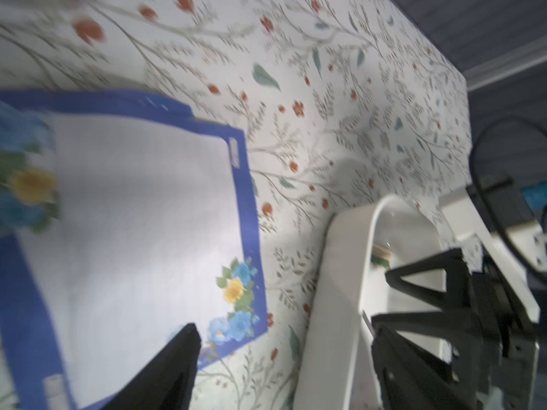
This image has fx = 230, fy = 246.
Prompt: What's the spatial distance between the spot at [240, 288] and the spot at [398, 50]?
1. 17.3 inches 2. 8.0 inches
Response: 1.

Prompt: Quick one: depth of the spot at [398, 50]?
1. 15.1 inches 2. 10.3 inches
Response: 1.

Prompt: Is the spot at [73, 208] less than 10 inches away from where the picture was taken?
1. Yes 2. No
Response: 1.

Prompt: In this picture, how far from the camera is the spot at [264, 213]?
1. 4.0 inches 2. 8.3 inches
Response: 2.

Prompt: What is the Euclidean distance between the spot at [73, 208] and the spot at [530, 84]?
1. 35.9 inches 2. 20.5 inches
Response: 1.

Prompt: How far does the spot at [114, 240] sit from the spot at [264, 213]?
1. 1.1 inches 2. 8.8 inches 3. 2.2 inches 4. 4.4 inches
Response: 4.

